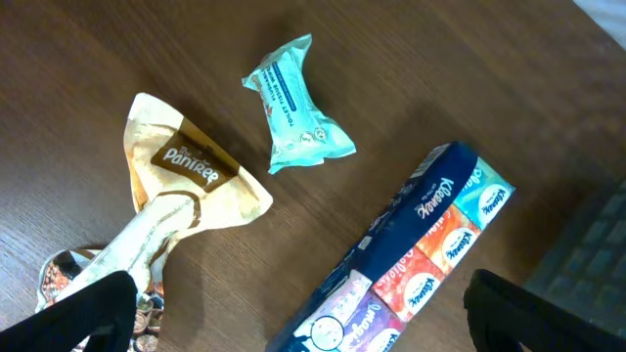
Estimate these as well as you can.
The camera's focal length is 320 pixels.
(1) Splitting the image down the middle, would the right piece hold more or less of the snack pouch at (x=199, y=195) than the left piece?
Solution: less
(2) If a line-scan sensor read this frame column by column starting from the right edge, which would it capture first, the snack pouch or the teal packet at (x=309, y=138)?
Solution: the teal packet
